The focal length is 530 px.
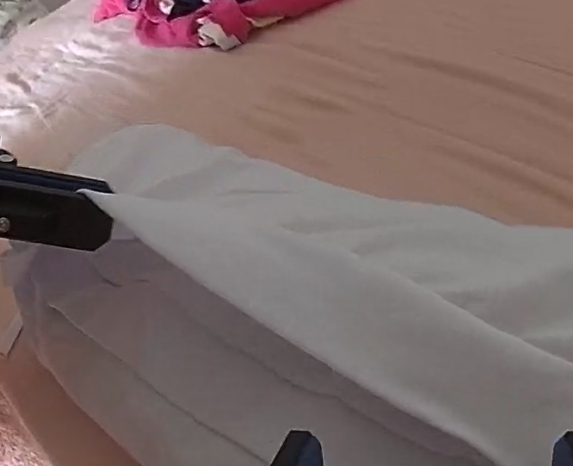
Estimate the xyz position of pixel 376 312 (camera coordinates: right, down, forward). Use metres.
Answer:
(0.025, 0.022, 0.147)

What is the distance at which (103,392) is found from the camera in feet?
0.68

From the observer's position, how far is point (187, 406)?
18.3 cm

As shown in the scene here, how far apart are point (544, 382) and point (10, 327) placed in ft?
0.93

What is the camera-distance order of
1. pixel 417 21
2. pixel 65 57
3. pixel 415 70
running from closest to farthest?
pixel 415 70
pixel 417 21
pixel 65 57

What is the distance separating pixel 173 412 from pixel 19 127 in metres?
0.43

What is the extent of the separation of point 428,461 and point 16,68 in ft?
2.45

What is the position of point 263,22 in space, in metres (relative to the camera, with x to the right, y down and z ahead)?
(-0.029, -0.186, 0.450)

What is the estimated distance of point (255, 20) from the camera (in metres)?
0.45

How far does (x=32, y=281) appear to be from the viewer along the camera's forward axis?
0.789 ft

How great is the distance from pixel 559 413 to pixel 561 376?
1.0 centimetres

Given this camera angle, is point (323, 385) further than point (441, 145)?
No

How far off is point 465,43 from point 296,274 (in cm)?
27.9

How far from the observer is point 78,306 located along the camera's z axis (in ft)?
0.74

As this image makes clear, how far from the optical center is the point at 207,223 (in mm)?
172

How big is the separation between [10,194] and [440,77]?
27.0 centimetres

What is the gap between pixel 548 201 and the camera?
228 mm

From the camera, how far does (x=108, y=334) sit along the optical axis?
21.4 cm

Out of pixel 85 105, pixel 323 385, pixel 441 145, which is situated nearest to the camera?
pixel 323 385

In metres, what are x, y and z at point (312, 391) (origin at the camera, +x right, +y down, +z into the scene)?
(0.007, 0.050, 0.165)

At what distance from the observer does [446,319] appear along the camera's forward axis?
0.14m

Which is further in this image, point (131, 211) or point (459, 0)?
point (459, 0)

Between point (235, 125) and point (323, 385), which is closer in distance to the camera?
point (323, 385)
